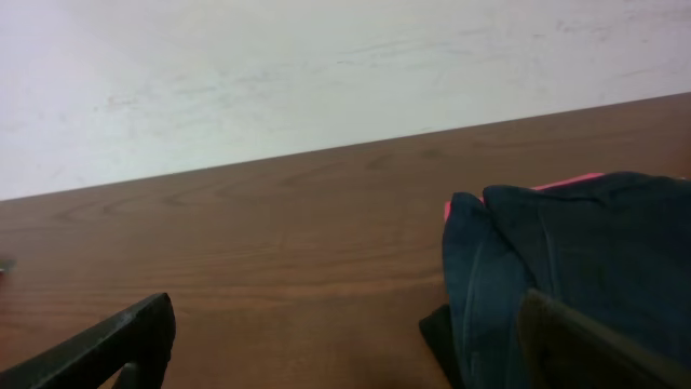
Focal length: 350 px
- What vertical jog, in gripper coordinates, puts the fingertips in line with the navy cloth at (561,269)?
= down 9.3 cm
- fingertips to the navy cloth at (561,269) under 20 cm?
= no
